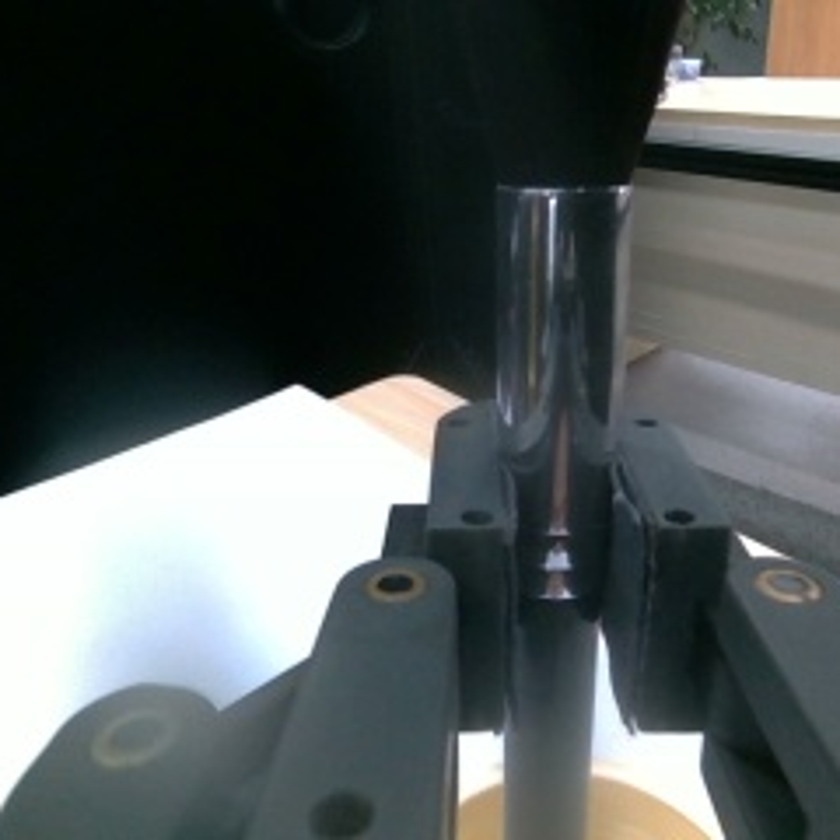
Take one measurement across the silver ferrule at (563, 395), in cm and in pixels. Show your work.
Real size ≈ 4.6 cm
Edges: (563, 190), (563, 600)
Size in pixels = 600 - 190 = 410 px
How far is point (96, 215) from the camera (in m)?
1.11
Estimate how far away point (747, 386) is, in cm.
197.1
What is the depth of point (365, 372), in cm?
155.5
